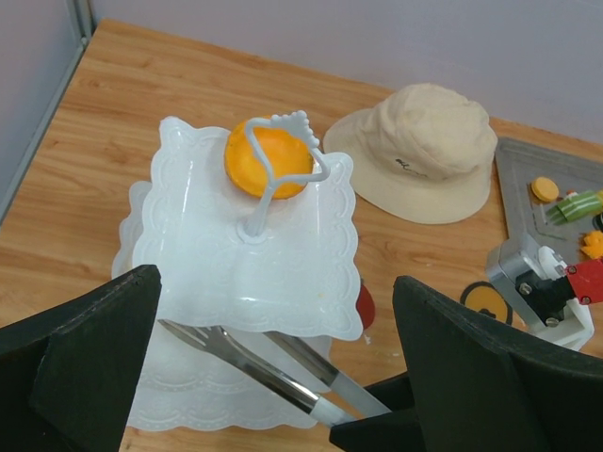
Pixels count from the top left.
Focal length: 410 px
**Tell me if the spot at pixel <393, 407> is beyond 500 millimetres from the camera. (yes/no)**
No.

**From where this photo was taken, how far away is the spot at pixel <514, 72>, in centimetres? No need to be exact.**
73 centimetres from the camera.

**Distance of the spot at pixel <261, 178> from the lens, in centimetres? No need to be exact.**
Somewhere near 26 centimetres.

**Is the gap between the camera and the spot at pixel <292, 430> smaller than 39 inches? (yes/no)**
Yes.

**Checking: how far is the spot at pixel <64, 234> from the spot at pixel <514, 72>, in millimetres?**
The distance is about 761 millimetres.

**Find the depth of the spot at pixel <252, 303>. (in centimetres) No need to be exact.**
25 centimetres or so.

